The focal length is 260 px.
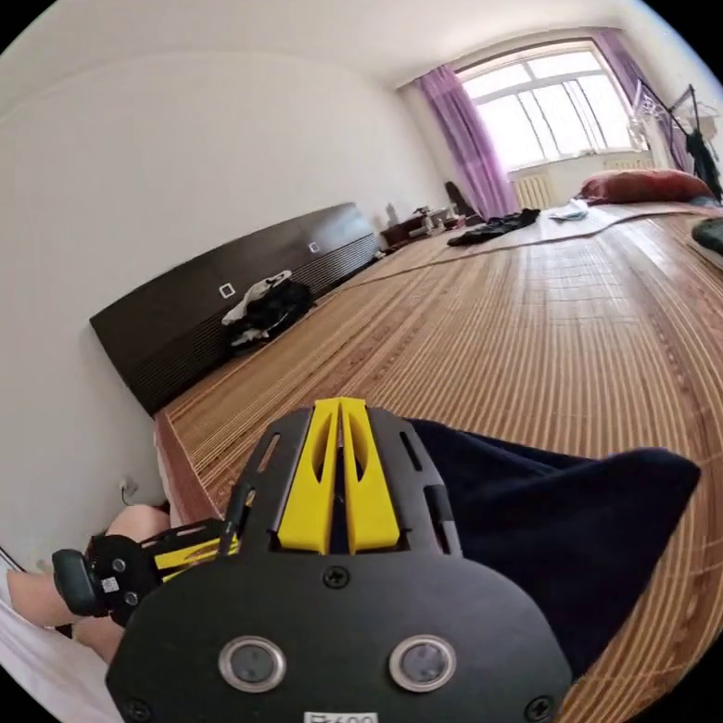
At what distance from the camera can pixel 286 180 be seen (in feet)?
5.88

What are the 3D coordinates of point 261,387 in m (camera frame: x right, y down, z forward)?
(-0.305, 0.080, 0.757)

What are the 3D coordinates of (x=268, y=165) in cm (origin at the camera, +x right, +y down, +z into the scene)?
(-71.8, -159.3, 167.0)

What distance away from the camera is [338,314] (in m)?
1.08

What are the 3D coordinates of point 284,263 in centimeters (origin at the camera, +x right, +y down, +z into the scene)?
(-55.8, -72.0, 177.5)

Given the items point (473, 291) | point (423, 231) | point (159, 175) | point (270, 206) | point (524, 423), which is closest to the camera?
point (524, 423)

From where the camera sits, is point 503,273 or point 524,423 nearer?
point 524,423

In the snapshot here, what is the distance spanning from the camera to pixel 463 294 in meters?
0.71

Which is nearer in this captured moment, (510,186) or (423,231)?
(423,231)

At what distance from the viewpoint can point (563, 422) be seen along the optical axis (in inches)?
10.20

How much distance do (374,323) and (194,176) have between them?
1.71 meters

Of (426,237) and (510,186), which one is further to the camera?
(510,186)

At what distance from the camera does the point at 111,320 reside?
1.02 meters

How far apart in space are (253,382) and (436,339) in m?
0.60

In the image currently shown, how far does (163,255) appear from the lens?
123.1 centimetres

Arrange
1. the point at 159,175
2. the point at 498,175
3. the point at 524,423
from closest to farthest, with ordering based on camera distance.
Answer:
the point at 524,423 < the point at 159,175 < the point at 498,175

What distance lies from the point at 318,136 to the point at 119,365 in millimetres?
2601

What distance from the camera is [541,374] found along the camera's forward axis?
33.9 centimetres

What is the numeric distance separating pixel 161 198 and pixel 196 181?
0.28 m

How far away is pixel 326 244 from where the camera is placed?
6.712 ft

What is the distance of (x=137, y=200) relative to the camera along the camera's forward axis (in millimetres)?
1045

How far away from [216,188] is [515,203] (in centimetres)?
398.5

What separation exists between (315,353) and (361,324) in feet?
0.60
